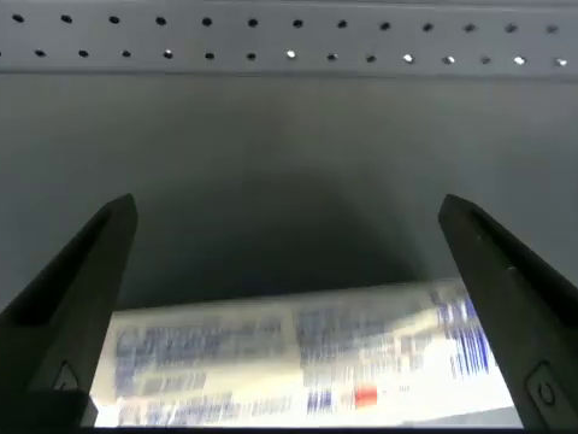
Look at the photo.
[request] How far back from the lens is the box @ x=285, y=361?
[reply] about 121mm
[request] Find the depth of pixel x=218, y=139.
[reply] about 235mm
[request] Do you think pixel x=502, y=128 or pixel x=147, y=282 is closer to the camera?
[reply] pixel x=147, y=282
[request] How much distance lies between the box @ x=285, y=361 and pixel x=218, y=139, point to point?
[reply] about 152mm
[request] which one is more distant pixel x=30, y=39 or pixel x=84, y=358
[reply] pixel x=30, y=39
